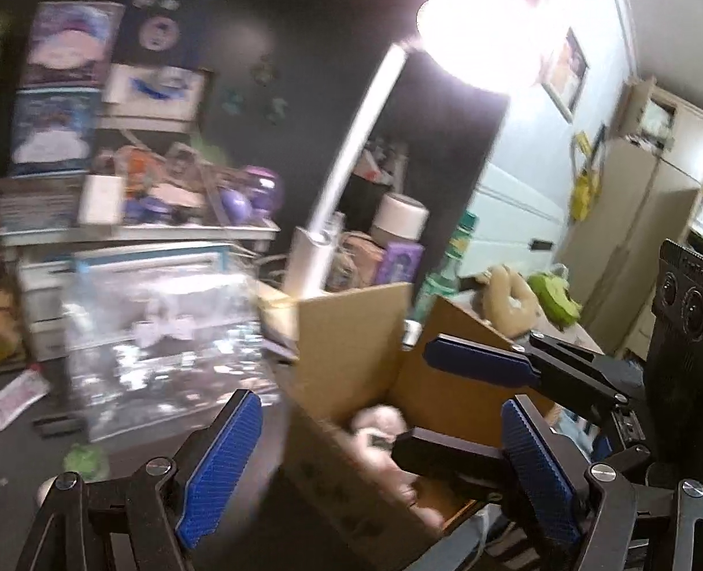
What's the range from the camera to the surface at x=315, y=70, in centimetres? No need to be exact. Return JSON.
=> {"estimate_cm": 53}
Give the depth of the surface at x=291, y=564 relative to the camera. [centimetres] No need to be exact. Return JSON.
=> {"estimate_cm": 22}
What is the depth value of the surface at x=394, y=29, in centimetres? No need to be exact. Return JSON.
=> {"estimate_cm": 55}
Depth to the surface at x=491, y=290, please. [centimetres] No need to be exact. Return JSON.
=> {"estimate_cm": 107}
closest to cam between the surface at x=382, y=112 and the surface at x=111, y=222? Return JSON.
=> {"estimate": "surface at x=111, y=222"}
the camera and the surface at x=505, y=132 more than 300 centimeters apart? Return JSON.
=> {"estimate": false}
